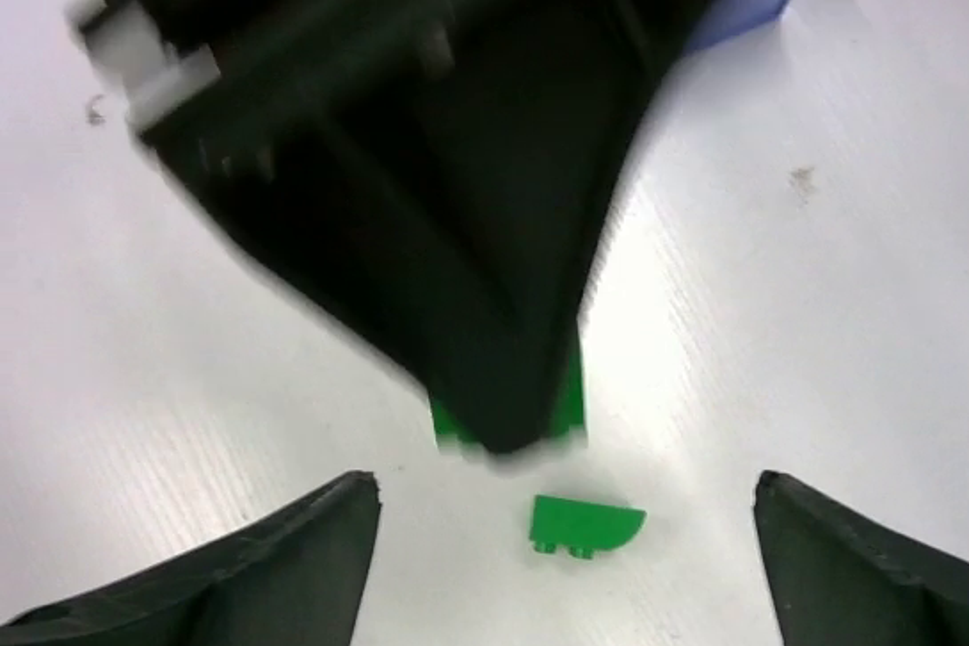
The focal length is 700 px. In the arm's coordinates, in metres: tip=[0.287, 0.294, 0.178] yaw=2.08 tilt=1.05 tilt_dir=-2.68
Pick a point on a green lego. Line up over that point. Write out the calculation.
Green lego: at (582, 525)
Where the gripper would land: (542, 507)
Error right in the picture: about 0.016 m
Error up in the picture: about -0.008 m
Picture right, in the arm's axes = (cos(yaw), sin(yaw)) = (cos(2.08), sin(2.08)) = (-0.487, 0.873)
Picture up, in the arm's axes = (-sin(yaw), cos(yaw)) = (-0.873, -0.487)
Move = error right * picture right + error up * picture up = 0.016 * (-0.487, 0.873) + (-0.008) * (-0.873, -0.487) = (-0.001, 0.018) m
Target = tip + move = (0.287, 0.294) + (-0.001, 0.018) = (0.286, 0.312) m
Distance to move = sqrt((-0.001)^2 + 0.018^2) = 0.018 m
Lined up to begin with (within 0.02 m)? 0.018 < 0.02, so yes
